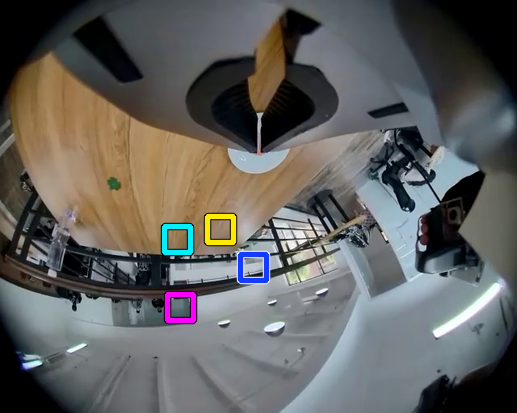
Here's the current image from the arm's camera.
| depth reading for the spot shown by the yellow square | 0.54 m |
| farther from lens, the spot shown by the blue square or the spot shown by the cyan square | the spot shown by the blue square |
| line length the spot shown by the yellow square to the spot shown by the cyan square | 0.21 m |
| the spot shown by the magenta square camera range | 3.88 m |
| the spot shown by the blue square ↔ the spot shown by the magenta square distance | 4.49 m |
